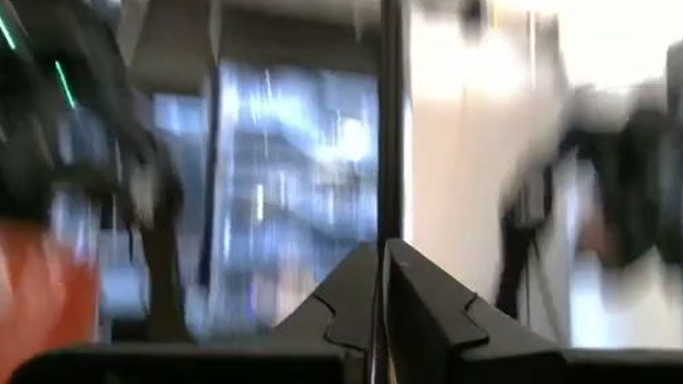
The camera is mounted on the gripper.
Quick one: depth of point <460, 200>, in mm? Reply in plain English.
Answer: Point <460, 200> has a depth from the camera of 3002 millimeters.
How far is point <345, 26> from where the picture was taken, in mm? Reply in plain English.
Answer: The distance between the lens and point <345, 26> is 2573 millimeters.
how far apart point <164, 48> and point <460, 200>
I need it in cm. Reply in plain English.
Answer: Measured in 3D, the distance from point <164, 48> to point <460, 200> is 204.7 centimeters.
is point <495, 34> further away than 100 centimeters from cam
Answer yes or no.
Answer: Yes
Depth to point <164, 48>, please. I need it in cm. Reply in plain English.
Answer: Seen from the camera, point <164, 48> lies at a depth of 209.7 centimeters.
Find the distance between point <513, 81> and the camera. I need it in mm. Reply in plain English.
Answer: In camera coordinates, point <513, 81> has a depth of 2917 millimeters.
